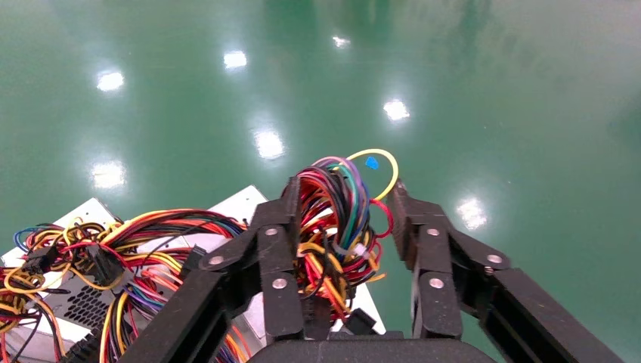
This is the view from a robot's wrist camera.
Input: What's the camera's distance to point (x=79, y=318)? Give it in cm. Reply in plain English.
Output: Point (x=79, y=318) sits about 26.1 centimetres away.
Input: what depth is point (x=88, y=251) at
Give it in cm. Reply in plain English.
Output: About 20.8 centimetres from the camera.
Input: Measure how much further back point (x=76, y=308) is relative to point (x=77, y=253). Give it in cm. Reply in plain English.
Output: Roughly 4.4 centimetres farther from the camera.
